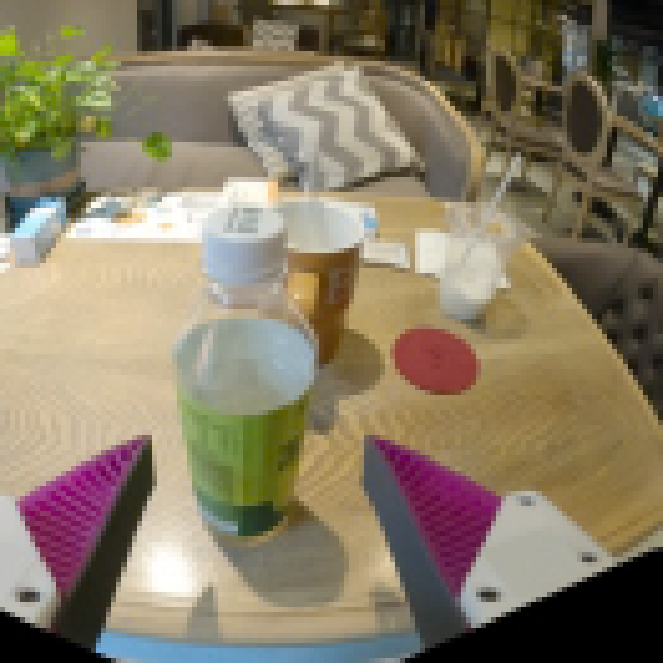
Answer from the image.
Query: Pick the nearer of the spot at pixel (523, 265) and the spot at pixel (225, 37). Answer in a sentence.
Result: Pretty sure it's the spot at pixel (523, 265).
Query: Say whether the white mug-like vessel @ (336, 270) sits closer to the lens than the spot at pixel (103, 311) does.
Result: yes
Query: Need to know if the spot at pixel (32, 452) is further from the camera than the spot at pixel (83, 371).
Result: no
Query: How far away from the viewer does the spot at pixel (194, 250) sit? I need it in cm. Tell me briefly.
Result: Approximately 53.0 centimetres.
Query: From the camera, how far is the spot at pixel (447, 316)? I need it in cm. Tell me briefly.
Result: 49.3 centimetres or so.
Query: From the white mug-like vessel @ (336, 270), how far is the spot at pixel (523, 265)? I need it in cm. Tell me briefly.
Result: Around 40.0 centimetres, point to point.
